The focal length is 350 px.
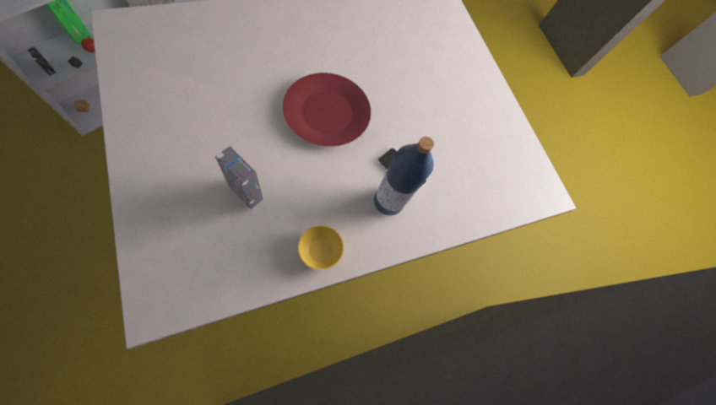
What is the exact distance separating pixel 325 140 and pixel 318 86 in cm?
19.4

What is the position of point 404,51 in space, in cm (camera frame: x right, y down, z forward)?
(15.9, -51.2, 117.7)

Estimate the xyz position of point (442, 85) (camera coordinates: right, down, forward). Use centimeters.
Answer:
(28.1, -38.8, 114.9)

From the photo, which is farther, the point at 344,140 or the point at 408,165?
the point at 344,140

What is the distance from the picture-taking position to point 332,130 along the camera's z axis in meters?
1.015

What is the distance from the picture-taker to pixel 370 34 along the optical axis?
1.182 meters

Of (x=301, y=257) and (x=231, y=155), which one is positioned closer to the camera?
(x=231, y=155)

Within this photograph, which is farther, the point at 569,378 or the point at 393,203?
the point at 393,203

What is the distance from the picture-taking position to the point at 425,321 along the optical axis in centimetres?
160.7

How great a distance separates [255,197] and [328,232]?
20.1 centimetres

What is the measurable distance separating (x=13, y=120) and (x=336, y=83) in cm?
167.8

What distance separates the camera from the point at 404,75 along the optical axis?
113.9cm

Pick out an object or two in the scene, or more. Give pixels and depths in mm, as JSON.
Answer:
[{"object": "bottle", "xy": [404, 176], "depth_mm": 736}, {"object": "plate", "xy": [327, 109], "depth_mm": 1039}, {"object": "bowl", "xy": [321, 247], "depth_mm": 884}, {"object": "box", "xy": [240, 177], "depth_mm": 747}]

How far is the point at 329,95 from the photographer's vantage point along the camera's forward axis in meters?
1.059

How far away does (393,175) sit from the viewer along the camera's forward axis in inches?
30.21

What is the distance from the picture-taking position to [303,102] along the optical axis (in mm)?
1034

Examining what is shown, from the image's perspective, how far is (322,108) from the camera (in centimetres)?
103.8

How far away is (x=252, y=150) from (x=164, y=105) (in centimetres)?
27.9
